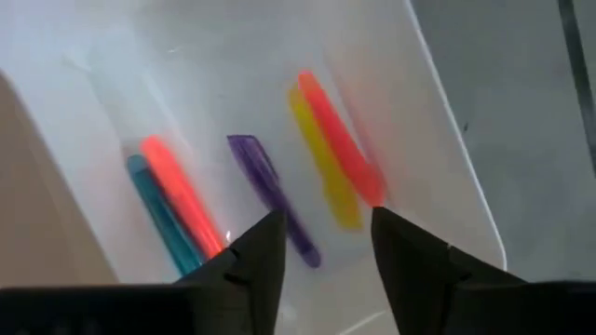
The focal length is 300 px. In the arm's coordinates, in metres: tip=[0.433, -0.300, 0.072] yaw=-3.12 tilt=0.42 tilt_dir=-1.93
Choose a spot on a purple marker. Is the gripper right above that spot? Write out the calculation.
Purple marker: at (251, 156)
Going straight down, the gripper lands at: (302, 203)
Offset right in the image ≈ -0.028 m
Offset up in the image ≈ 0.027 m
Image right, in the arm's axes = (cos(yaw), sin(yaw)) = (cos(-3.12), sin(-3.12)) = (-1.000, -0.022)
Image up, in the arm's axes = (-sin(yaw), cos(yaw)) = (0.022, -1.000)
Move = offset right × image right + offset up × image up = -0.028 × (-1.000, -0.022) + 0.027 × (0.022, -1.000) = (0.029, -0.026) m
New position = tip + move = (0.433, -0.300) + (0.029, -0.026) = (0.462, -0.326) m
Distance to move = √(0.029² + (-0.026)²) = 0.039 m
Lined up (within 0.02 m)? 0.039 ≥ 0.02, so no
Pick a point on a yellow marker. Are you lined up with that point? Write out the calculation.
Yellow marker: at (340, 194)
Going straight down, the gripper lands at: (302, 203)
Offset right in the image ≈ 0.022 m
Offset up in the image ≈ 0.006 m
Image right, in the arm's axes = (cos(yaw), sin(yaw)) = (cos(-3.12), sin(-3.12)) = (-1.000, -0.022)
Image up, in the arm's axes = (-sin(yaw), cos(yaw)) = (0.022, -1.000)
Move = offset right × image right + offset up × image up = 0.022 × (-1.000, -0.022) + 0.006 × (0.022, -1.000) = (-0.022, -0.006) m
New position = tip + move = (0.433, -0.300) + (-0.022, -0.006) = (0.411, -0.306) m
Distance to move = √((-0.022)² + (-0.006)²) = 0.023 m
Lined up (within 0.02 m)? 0.023 ≥ 0.02, so no
